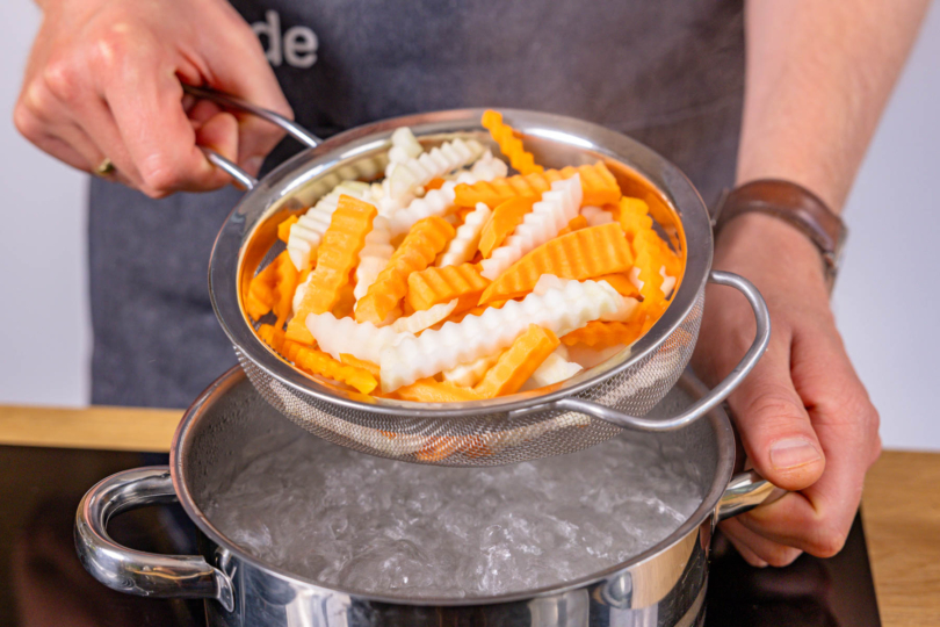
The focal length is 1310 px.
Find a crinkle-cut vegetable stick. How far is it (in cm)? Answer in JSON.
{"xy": [494, 330], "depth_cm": 48.8}
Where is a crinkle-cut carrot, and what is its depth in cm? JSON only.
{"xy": [541, 185], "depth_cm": 56.5}
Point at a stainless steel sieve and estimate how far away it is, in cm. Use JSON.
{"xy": [510, 415], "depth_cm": 48.1}
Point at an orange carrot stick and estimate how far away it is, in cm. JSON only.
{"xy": [565, 260], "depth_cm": 52.8}
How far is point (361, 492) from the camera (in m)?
0.57
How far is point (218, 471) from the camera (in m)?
0.56
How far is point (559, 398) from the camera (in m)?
0.48
